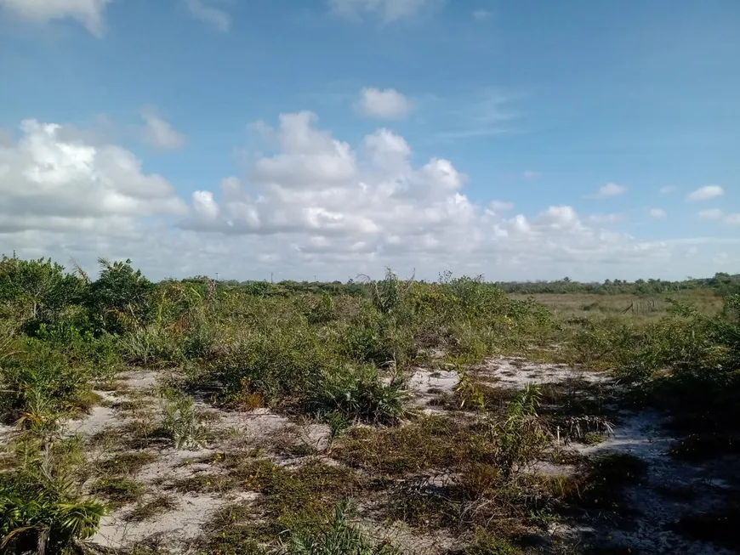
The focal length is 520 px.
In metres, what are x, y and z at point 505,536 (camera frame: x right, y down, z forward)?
(1.09, 2.09, 4.18)

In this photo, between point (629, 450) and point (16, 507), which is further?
point (629, 450)

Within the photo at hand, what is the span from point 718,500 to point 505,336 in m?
7.79

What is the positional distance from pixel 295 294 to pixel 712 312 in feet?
47.7

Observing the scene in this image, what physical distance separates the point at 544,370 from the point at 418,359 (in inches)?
95.2

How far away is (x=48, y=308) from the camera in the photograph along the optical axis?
12.2m

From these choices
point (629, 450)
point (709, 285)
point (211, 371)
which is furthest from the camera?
point (709, 285)

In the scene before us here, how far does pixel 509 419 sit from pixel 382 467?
144 centimetres

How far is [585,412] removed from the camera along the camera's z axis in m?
7.26

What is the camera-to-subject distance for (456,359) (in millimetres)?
9586

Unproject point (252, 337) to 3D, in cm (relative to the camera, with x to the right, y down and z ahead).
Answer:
(-214, 110, 944)

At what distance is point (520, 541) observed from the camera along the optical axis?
4105 mm

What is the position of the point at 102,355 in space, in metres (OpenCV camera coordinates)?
(-4.65, 1.36, 9.03)

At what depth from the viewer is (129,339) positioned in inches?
411

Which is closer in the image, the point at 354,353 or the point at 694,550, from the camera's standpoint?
the point at 694,550

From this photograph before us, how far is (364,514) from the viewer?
14.8 feet

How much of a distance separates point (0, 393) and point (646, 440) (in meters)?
8.28

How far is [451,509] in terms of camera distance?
4.58 metres

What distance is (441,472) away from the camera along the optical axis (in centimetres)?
535

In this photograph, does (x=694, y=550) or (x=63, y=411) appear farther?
(x=63, y=411)

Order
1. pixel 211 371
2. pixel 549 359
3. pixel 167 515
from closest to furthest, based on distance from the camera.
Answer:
pixel 167 515, pixel 211 371, pixel 549 359

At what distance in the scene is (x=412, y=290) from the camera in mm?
14867

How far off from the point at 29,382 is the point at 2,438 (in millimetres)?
958
